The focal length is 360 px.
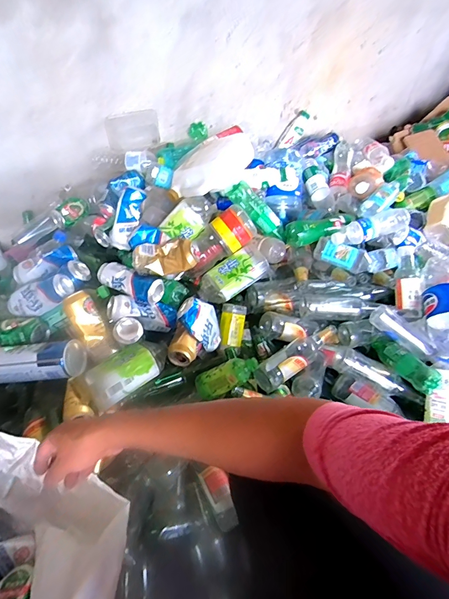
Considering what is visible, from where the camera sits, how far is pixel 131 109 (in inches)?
44.15

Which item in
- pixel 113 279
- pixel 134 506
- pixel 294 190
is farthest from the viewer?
pixel 294 190

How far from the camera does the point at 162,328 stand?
875 millimetres

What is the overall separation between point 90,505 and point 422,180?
51.15 inches

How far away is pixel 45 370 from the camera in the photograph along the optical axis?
0.750 m

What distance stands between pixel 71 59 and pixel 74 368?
2.767ft

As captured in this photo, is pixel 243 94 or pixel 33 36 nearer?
pixel 33 36

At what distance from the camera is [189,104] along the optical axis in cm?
118.2

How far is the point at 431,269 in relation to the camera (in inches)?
38.55

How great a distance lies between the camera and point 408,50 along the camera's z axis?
1335 millimetres

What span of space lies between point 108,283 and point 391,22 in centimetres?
133.0

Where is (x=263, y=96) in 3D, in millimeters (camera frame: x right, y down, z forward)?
(138, -721, 1268)

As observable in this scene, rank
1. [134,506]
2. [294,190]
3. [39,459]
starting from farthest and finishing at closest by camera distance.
1. [294,190]
2. [134,506]
3. [39,459]

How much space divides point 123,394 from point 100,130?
840 mm

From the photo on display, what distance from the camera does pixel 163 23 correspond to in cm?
100.4

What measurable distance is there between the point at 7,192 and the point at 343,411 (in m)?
1.213

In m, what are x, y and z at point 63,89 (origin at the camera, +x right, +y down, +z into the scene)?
(-0.464, -0.602, 1.028)

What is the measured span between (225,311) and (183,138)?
26.82 inches

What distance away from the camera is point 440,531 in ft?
0.783

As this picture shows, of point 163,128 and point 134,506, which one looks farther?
point 163,128

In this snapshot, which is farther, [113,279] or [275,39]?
[275,39]

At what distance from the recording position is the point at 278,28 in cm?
114.5

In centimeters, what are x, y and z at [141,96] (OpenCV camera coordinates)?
(-25.8, -63.0, 110.8)
